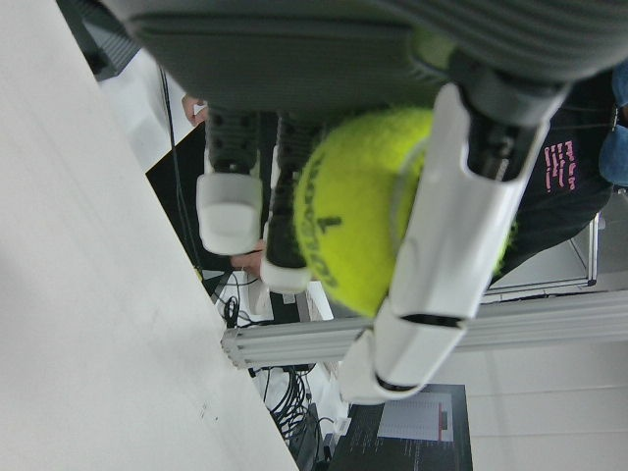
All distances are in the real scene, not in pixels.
point (284, 358) / point (487, 126) distance - 0.626 m
which farther point (159, 50) vs point (59, 365) - Point (59, 365)
point (487, 126) camera depth - 0.072 m
greater camera distance (point (130, 32), point (177, 433)) - Point (177, 433)
measured distance point (159, 50) to point (59, 365) - 0.398 m
lens-to-point (454, 154) distance - 0.076 m
